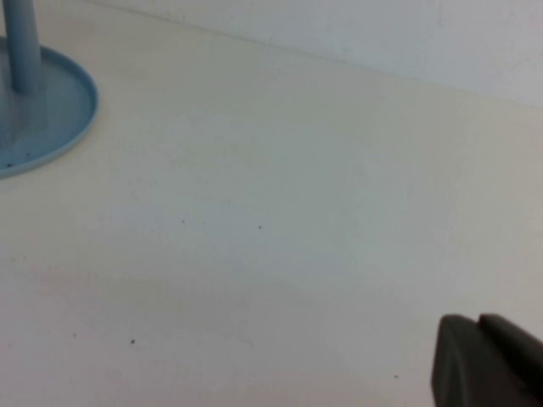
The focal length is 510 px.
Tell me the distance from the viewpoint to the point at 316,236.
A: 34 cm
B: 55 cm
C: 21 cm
A
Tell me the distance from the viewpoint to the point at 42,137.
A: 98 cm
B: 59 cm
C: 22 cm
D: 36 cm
D
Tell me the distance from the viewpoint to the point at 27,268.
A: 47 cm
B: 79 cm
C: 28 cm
C
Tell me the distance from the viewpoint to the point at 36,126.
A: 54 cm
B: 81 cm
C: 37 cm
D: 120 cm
C
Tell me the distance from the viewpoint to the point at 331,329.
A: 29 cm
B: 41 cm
A
